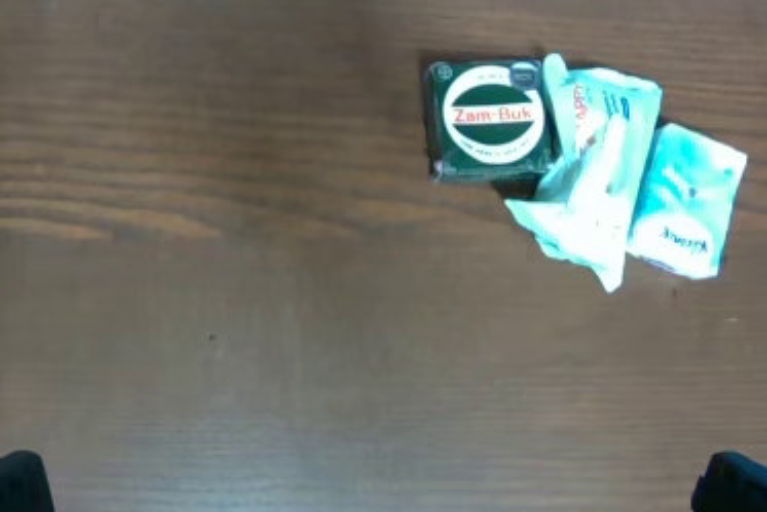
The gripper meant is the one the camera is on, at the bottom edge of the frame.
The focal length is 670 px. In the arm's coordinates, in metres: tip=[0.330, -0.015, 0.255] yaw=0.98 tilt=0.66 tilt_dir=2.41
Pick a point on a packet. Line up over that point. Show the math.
Packet: pixel (698, 165)
Spot straight below the gripper: (308, 415)
Offset right in the picture ≈ 0.208 m
Offset up in the picture ≈ 0.137 m
Picture right, in the arm's axes = (cos(yaw), sin(yaw)) = (cos(0.98), sin(0.98)) = (0.557, 0.830)
Picture up, in the arm's axes = (-sin(yaw), cos(yaw)) = (-0.830, 0.557)
Move = offset right × picture right + offset up × picture up = 0.208 × (0.557, 0.830) + 0.137 × (-0.830, 0.557) = (0.002, 0.249) m
Target = tip + move = (0.330, -0.015) + (0.002, 0.249) = (0.332, 0.234) m
Length of the move = √(0.002² + 0.249²) = 0.249 m
Already lined up (within 0.02 m)? 0.249 ≥ 0.02, so no
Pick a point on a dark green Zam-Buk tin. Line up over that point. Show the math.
Dark green Zam-Buk tin: pixel (492, 132)
Spot straight below the gripper: (308, 415)
Offset right in the picture ≈ 0.094 m
Offset up in the picture ≈ 0.151 m
Picture right, in the arm's axes = (cos(yaw), sin(yaw)) = (cos(0.98), sin(0.98)) = (0.557, 0.830)
Picture up, in the arm's axes = (-sin(yaw), cos(yaw)) = (-0.830, 0.557)
Move = offset right × picture right + offset up × picture up = 0.094 × (0.557, 0.830) + 0.151 × (-0.830, 0.557) = (-0.073, 0.162) m
Target = tip + move = (0.330, -0.015) + (-0.073, 0.162) = (0.257, 0.147) m
Length of the move = √((-0.073)² + 0.162²) = 0.178 m
Already lined up (within 0.02 m)? 0.178 ≥ 0.02, so no
